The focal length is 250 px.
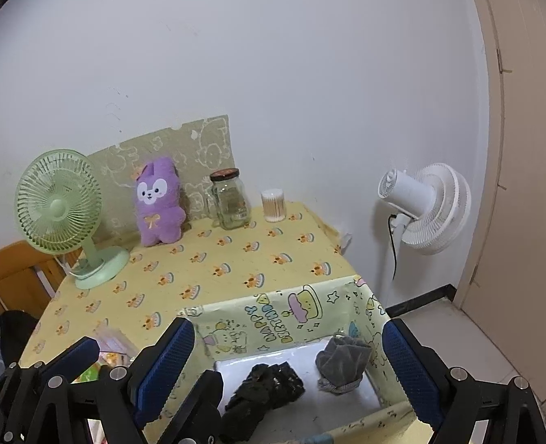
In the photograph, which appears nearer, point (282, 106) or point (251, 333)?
point (251, 333)

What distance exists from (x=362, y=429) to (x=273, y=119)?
689mm

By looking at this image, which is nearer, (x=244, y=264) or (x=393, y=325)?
(x=393, y=325)

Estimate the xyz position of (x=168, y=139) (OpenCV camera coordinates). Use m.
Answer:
(-0.286, -0.230, 0.623)

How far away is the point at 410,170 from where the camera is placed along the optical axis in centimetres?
79.5

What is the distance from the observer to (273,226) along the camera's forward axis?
612mm

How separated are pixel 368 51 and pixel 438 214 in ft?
1.760

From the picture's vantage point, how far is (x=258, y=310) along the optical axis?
242mm

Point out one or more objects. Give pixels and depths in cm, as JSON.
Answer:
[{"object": "grey sock", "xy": [343, 363], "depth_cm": 19.1}, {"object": "table", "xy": [224, 265], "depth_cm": 48.5}, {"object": "box", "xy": [290, 318], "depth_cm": 25.1}, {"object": "white fan", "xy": [428, 208], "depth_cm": 61.9}, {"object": "black sock", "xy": [265, 391], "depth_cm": 19.0}]

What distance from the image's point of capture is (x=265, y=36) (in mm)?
554

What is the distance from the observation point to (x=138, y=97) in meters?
0.554

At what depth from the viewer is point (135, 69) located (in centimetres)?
51.7

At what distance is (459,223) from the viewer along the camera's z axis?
1.744 ft

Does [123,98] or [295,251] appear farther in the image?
[123,98]

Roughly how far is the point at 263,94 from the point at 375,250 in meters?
0.680

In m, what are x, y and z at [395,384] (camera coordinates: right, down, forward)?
(0.106, 0.138, 0.165)

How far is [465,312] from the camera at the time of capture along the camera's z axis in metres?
1.017

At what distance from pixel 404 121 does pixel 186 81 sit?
68.1cm
